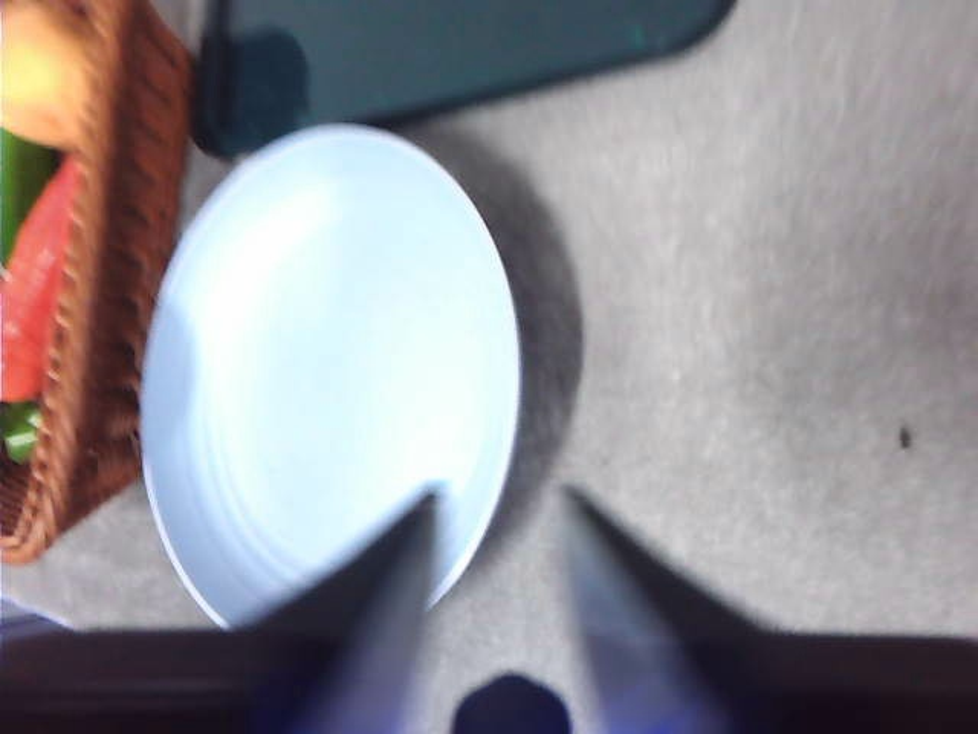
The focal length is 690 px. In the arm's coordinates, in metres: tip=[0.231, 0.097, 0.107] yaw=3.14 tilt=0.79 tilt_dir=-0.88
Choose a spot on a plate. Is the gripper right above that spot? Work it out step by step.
Plate: pixel (330, 378)
Going straight down, the gripper lands at: (681, 523)
Offset right in the picture ≈ -0.142 m
Offset up in the picture ≈ 0.056 m
Picture right, in the arm's axes = (cos(yaw), sin(yaw)) = (cos(3.14), sin(3.14)) = (-1.000, 0.002)
Picture up, in the arm's axes = (-sin(yaw), cos(yaw)) = (-0.002, -1.000)
Move = offset right · picture right + offset up · picture up = -0.142 · (-1.000, 0.002) + 0.056 · (-0.002, -1.000) = (0.142, -0.056) m
Target = tip + move = (0.231, 0.097) + (0.142, -0.056) = (0.373, 0.041) m
Distance to move = √(0.142² + (-0.056)²) = 0.153 m
Lined up (within 0.02 m)? 0.153 ≥ 0.02, so no
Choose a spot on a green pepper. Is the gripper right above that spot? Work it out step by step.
Green pepper: pixel (19, 416)
Going straight down, the gripper lands at: (681, 523)
Offset right in the picture ≈ -0.330 m
Offset up in the picture ≈ 0.046 m
Picture right, in the arm's axes = (cos(yaw), sin(yaw)) = (cos(3.14), sin(3.14)) = (-1.000, 0.002)
Picture up, in the arm's axes = (-sin(yaw), cos(yaw)) = (-0.002, -1.000)
Move = offset right · picture right + offset up · picture up = -0.330 · (-1.000, 0.002) + 0.046 · (-0.002, -1.000) = (0.330, -0.047) m
Target = tip + move = (0.231, 0.097) + (0.330, -0.047) = (0.561, 0.050) m
Distance to move = √(0.330² + (-0.047)²) = 0.333 m
Lined up (within 0.02 m)? 0.333 ≥ 0.02, so no
